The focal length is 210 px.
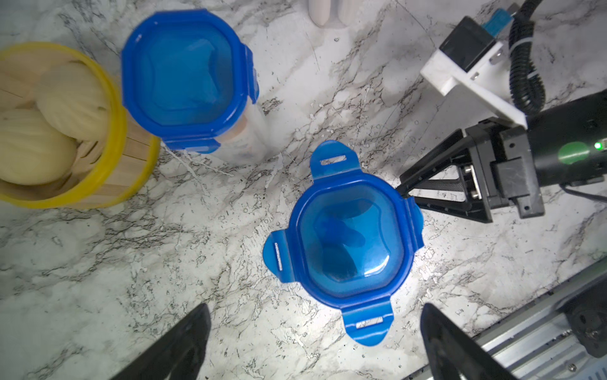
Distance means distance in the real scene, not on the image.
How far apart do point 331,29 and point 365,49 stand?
0.173ft

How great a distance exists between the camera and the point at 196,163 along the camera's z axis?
0.895 feet

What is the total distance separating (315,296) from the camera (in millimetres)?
132

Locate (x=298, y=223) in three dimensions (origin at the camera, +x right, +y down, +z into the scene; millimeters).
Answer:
(-7, 18, 133)

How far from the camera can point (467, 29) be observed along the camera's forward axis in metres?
0.155

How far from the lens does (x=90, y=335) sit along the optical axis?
10.30 inches

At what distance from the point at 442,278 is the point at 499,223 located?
105mm

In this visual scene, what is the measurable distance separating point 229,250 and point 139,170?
0.139 metres

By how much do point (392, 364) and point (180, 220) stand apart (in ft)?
1.058

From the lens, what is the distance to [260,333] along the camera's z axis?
270mm

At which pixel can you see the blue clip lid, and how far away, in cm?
[350,240], 13.3 cm

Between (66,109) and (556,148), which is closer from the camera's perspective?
(556,148)

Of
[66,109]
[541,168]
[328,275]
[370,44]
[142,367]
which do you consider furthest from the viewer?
[370,44]

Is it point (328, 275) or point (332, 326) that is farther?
point (332, 326)

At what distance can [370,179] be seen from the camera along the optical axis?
0.133m

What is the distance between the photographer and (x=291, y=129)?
0.912 ft

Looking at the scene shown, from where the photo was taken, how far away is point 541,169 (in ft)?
0.512

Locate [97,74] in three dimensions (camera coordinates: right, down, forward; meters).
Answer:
(-0.217, -0.113, 0.215)
